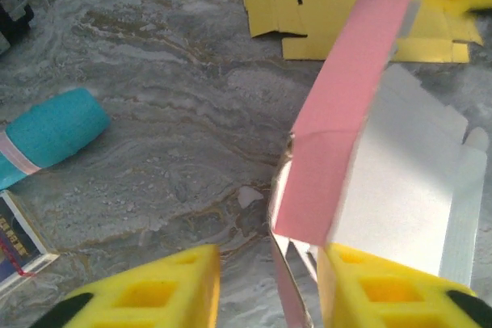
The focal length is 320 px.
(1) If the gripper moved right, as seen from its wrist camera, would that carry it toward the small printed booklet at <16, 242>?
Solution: no
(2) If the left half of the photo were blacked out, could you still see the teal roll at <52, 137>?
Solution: no
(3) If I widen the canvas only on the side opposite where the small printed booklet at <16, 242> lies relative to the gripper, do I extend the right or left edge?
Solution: right
